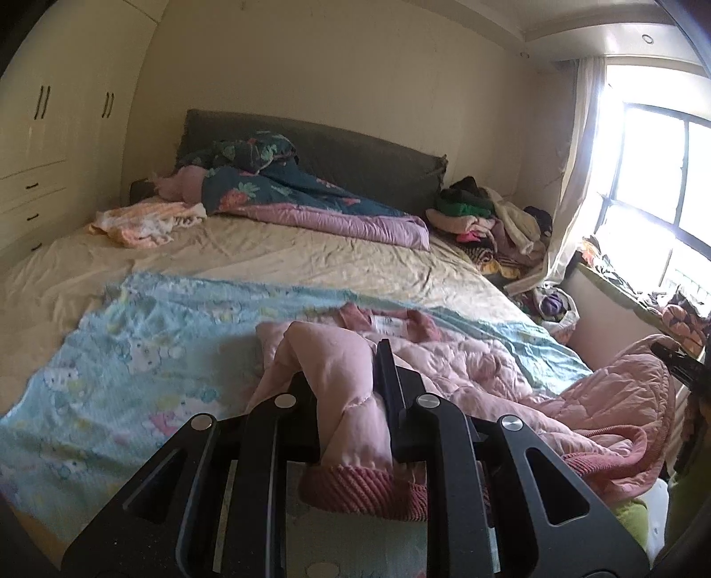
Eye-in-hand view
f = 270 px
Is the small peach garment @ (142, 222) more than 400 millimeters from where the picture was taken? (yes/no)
yes
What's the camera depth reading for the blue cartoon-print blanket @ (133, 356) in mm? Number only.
337
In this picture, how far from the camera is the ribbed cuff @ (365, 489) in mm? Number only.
57
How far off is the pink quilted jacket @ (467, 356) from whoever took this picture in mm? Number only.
492
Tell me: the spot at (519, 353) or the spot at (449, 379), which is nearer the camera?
spot at (449, 379)
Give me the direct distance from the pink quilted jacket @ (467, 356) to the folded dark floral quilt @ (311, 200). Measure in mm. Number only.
1072
